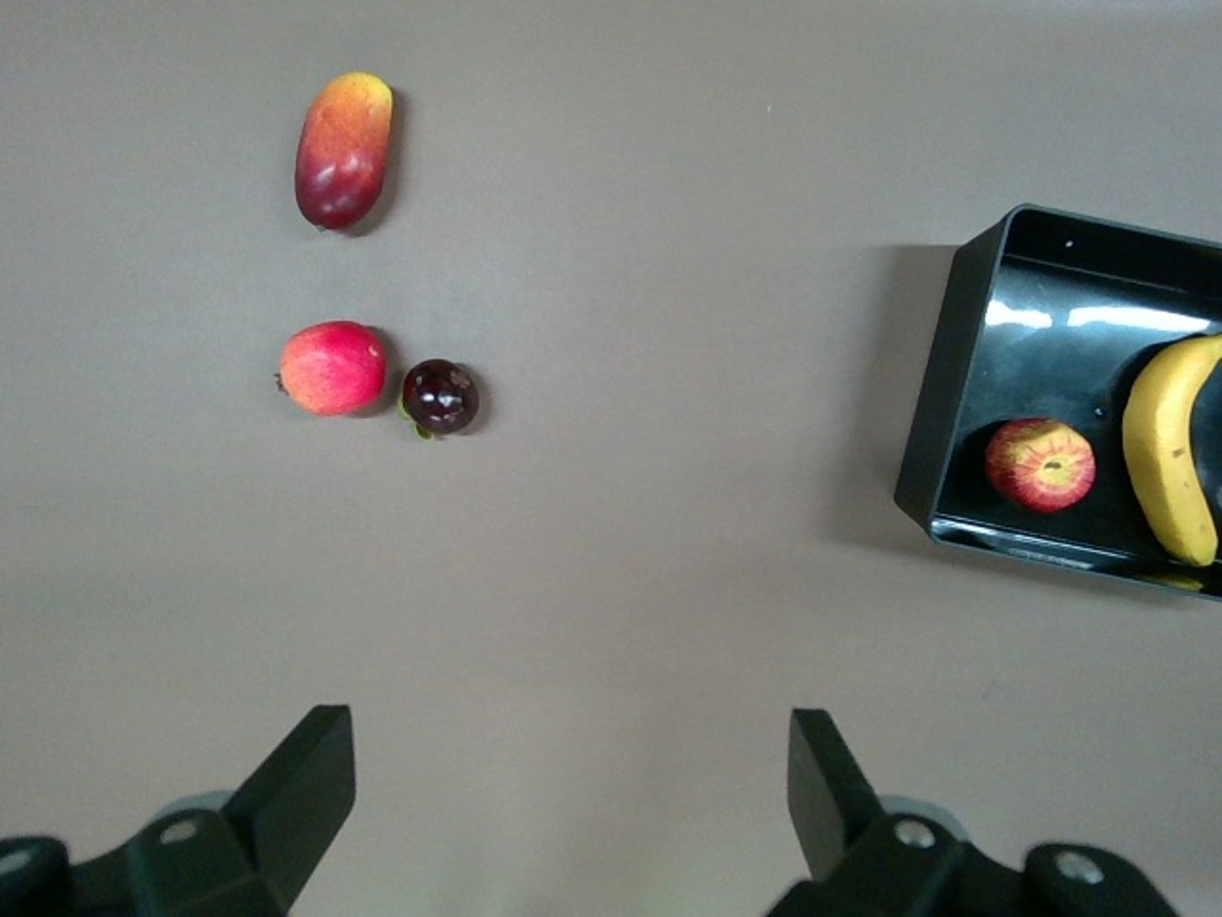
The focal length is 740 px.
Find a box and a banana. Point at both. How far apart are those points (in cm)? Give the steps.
Box: at (1062, 300), depth ≈ 60.3 cm
Banana: at (1165, 392), depth ≈ 57.2 cm
Gap across the image ≈ 10.0 cm
Depth gap = 60.3 − 57.2 = 3.1 cm
Distance = √(gap across the image² + depth gap²) = √(10.0² + 3.1²) = 10.5 cm
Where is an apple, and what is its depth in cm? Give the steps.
Pixel: (1037, 459)
Edge pixels: (1040, 419), (1040, 511)
Size in pixels = 511 − 419 = 92 px
Actual size ≈ 7.1 cm
Depth = focal length × actual size / size in pixels = 740 × 7.1 / 92 = 57.1 cm
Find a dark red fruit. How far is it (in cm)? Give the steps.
Pixel: (440, 400)
Edge pixels: (401, 398), (478, 398)
Size in pixels = 478 − 401 = 77 px
Actual size ≈ 5.9 cm
Depth = focal length × actual size / size in pixels = 740 × 5.9 / 77 = 56.7 cm
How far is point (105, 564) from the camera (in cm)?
65.8
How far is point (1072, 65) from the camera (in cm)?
58.0
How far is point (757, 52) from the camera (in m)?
0.586
